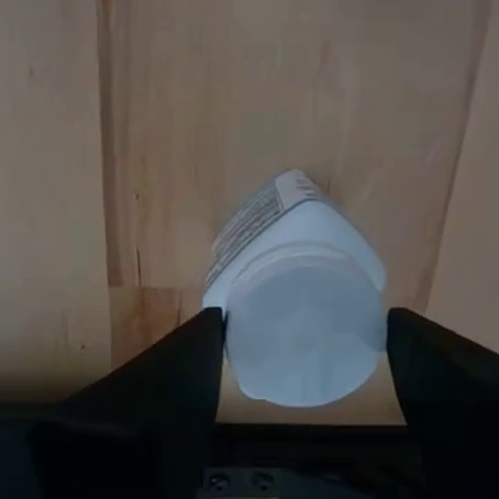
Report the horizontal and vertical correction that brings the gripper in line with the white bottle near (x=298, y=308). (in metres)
0.003 m left, then 0.009 m up
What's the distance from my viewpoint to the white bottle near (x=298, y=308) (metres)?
0.102 m
